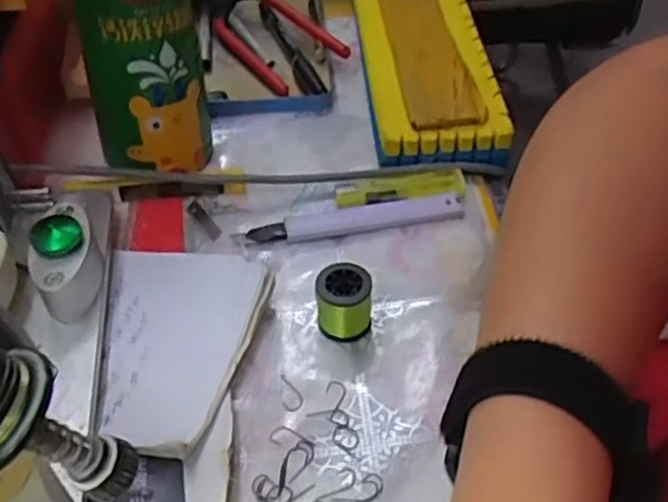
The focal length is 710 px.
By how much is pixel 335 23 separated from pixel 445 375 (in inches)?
12.94

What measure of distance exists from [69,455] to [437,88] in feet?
1.141

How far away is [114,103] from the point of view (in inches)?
15.96

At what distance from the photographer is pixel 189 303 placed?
0.362 m

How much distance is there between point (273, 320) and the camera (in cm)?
36.8

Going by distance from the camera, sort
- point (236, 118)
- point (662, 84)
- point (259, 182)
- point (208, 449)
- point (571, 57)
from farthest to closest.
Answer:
point (571, 57)
point (236, 118)
point (259, 182)
point (208, 449)
point (662, 84)

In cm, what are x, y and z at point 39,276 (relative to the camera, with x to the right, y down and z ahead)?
(-13.4, 1.2, 32.7)

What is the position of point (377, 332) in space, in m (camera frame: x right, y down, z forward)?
(0.022, 0.042, 0.363)

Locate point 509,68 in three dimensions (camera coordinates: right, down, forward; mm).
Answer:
(289, -297, 1191)

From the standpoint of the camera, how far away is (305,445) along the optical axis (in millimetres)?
318

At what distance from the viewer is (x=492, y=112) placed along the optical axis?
1.442 feet

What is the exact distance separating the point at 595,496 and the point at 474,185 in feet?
0.891

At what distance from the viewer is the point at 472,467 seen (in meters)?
0.190

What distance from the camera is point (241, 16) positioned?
55.8cm

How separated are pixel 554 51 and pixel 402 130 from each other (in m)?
0.798

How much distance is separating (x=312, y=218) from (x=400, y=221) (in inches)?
2.00

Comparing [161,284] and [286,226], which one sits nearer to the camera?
[161,284]

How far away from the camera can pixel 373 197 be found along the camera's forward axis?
0.420m

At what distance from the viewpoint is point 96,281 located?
35.6cm

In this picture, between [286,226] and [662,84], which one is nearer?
[662,84]

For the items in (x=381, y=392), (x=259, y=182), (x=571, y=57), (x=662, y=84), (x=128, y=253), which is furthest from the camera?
(x=571, y=57)

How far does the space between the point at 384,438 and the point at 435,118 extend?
204mm

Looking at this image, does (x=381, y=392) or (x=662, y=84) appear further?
(x=381, y=392)
